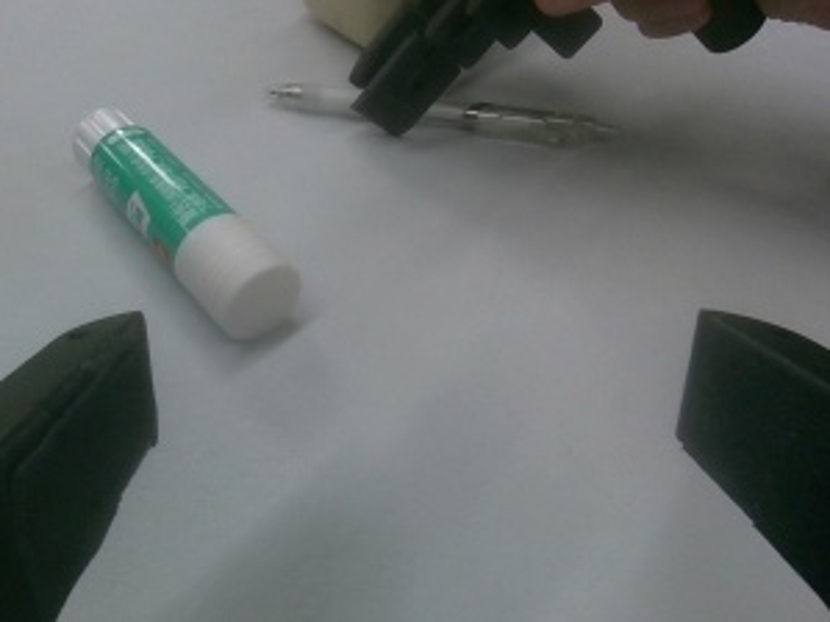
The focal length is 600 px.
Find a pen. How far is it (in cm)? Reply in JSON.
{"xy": [556, 129], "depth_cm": 25.8}
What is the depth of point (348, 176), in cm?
22.8
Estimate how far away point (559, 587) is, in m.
0.133
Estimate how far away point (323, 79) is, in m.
0.275
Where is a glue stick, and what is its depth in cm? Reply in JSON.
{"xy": [242, 281], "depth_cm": 15.6}
